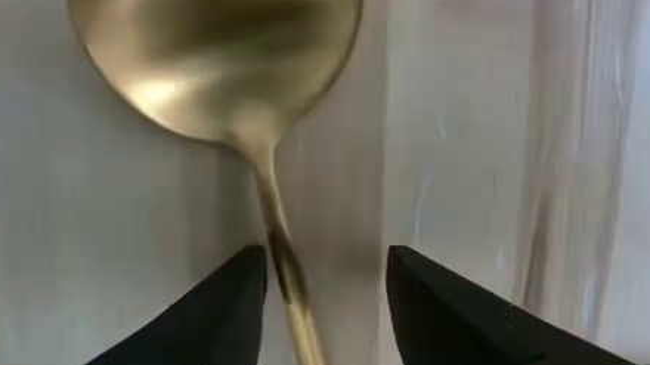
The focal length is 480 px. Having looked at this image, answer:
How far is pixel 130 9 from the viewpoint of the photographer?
7.8cm

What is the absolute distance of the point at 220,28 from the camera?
0.083 meters

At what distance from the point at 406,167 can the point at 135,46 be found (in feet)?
0.189

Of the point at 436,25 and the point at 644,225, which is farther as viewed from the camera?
the point at 644,225

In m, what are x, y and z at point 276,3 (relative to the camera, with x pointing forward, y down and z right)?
(0.084, -0.031, -0.008)

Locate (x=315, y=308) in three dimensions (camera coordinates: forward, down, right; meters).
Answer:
(0.106, 0.028, -0.002)

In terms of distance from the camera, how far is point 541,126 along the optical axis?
0.345 feet

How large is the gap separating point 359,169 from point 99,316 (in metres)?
0.063

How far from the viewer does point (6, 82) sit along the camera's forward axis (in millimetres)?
83

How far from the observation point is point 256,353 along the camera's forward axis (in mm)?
90

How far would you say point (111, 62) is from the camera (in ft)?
0.262

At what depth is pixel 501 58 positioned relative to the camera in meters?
0.100

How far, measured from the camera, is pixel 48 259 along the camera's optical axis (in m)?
0.092

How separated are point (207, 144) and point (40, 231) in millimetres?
38

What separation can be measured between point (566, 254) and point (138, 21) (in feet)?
0.340

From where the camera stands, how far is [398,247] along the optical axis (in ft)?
0.345

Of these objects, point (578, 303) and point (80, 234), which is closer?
point (80, 234)

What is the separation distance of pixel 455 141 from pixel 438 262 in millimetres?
27

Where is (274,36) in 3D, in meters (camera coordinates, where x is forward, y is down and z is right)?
(0.085, -0.026, -0.009)

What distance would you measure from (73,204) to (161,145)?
2.1cm
